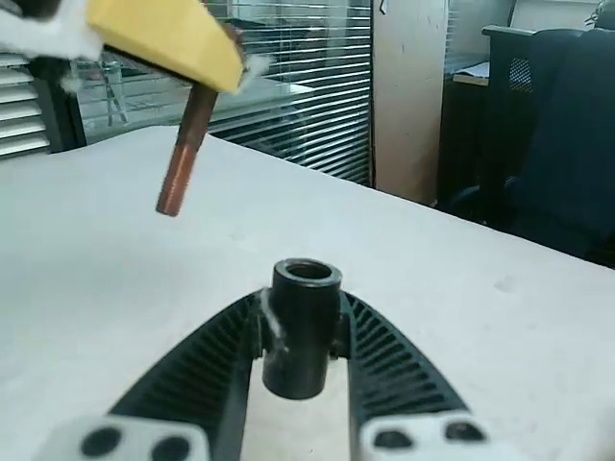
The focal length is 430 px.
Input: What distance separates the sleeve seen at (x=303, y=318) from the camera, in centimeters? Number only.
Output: 12.1
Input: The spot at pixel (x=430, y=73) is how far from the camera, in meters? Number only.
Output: 1.483
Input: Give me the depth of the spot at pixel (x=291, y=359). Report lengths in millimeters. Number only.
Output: 124
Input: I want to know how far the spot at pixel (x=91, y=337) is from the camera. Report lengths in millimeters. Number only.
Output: 309
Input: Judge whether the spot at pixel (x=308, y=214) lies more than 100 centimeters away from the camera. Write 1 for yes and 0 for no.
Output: 0
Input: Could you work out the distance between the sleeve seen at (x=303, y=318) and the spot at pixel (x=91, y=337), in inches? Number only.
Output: 9.8
